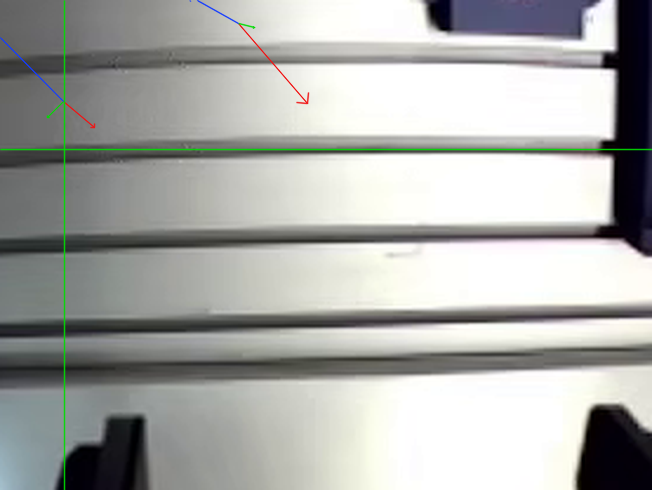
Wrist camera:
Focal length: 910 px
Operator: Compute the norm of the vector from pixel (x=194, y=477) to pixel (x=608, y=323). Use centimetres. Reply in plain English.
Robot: I get 27.0 centimeters.
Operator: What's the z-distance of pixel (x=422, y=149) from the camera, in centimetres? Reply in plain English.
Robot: About 49.8 centimeters.
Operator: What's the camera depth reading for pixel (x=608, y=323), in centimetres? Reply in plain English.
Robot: Depth: 53.9 centimeters.
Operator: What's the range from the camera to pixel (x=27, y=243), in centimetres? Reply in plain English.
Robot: 48.5 centimeters or so.
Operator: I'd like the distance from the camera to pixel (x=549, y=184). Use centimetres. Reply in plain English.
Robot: It's roughly 50.8 centimeters from the lens.
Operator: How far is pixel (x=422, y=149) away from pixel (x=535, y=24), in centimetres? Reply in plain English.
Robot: Around 9.5 centimeters.
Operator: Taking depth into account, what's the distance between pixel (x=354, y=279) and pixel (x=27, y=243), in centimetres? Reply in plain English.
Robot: Estimated: 18.4 centimeters.
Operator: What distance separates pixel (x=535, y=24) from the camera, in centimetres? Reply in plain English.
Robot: Its depth is about 45.5 centimeters.
